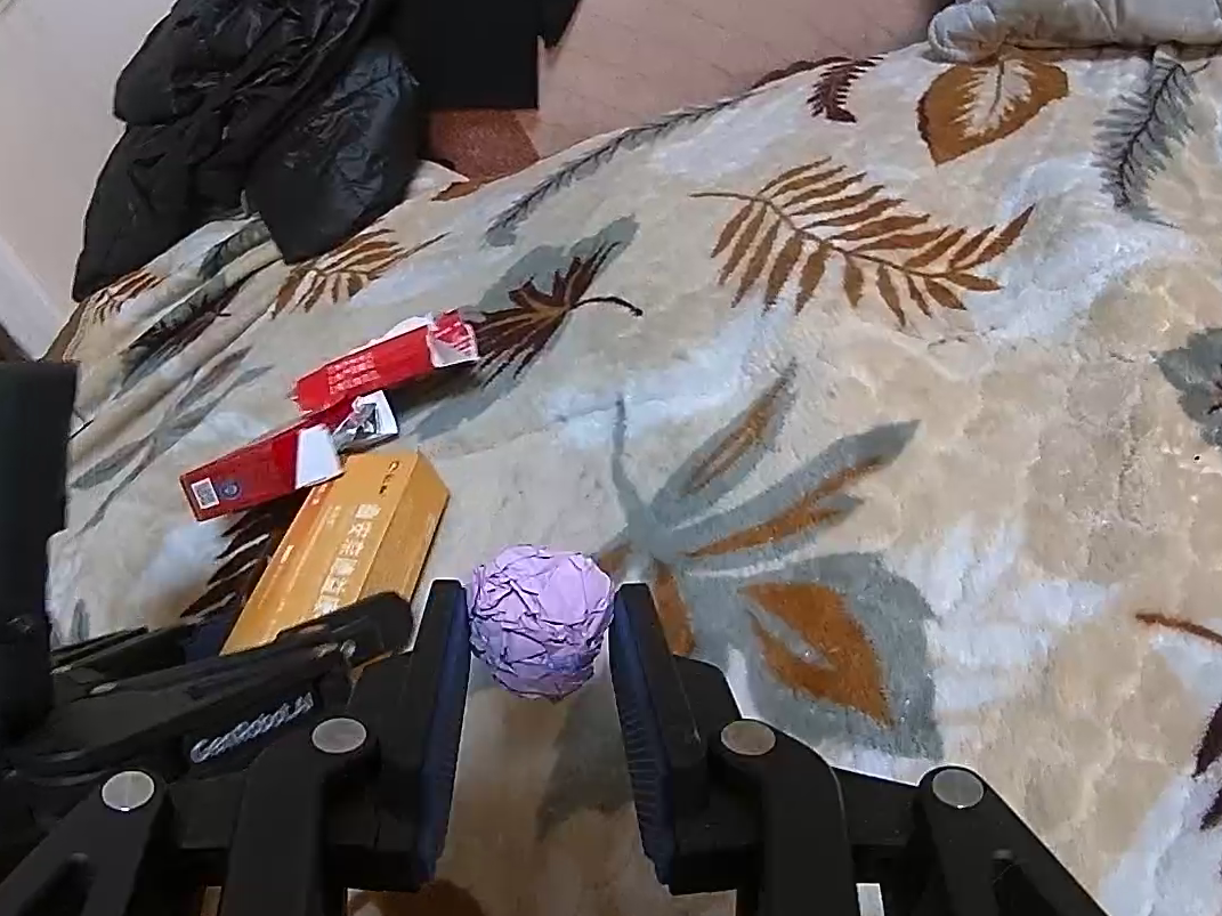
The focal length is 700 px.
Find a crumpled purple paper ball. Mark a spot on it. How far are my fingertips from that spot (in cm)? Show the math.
Where the fingertips would meet: pixel (539, 614), depth ≈ 12.9 cm
Crumpled purple paper ball: pixel (542, 623), depth ≈ 11.2 cm
Forward = object depth - fingertip depth = 11.2 - 12.9 = -1.7 cm
Right of the fingertips ≈ 0.0 cm
Down from the fingertips ≈ -0.3 cm
Straight-line distance = √(forward² + right² + down²) = √((-1.7)² + 0.0² + (-0.3)²) = 1.7 cm
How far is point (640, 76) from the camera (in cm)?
50.4
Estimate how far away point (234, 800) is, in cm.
6.8
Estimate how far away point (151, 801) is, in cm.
6.0
